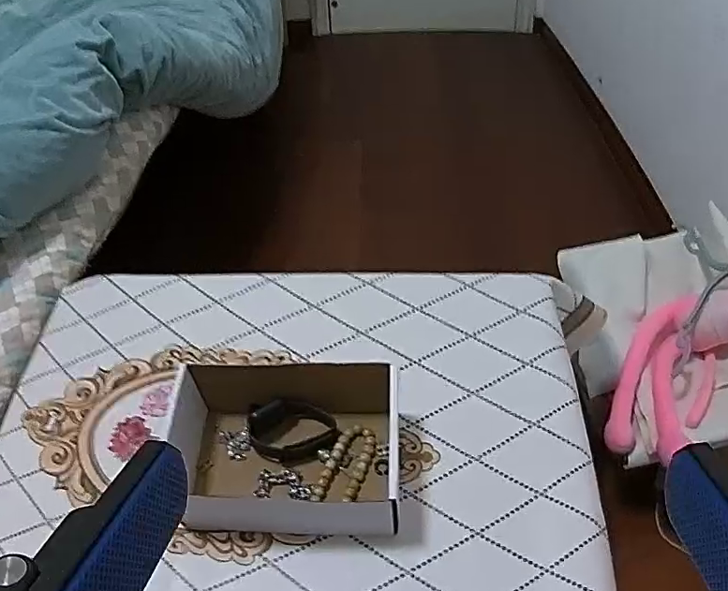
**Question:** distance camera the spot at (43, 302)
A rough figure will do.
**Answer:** 2 ft

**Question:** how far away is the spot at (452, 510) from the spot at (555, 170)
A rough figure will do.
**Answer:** 4 ft

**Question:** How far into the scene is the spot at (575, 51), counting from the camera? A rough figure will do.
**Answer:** 6 ft

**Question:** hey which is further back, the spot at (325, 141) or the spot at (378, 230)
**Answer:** the spot at (325, 141)

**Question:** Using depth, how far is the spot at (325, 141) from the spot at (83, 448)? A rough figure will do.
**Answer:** 4 ft

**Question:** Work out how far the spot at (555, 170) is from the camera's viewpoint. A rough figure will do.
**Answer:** 5 ft

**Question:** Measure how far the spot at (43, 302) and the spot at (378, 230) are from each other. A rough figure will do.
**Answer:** 3 ft

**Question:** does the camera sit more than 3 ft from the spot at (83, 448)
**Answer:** no

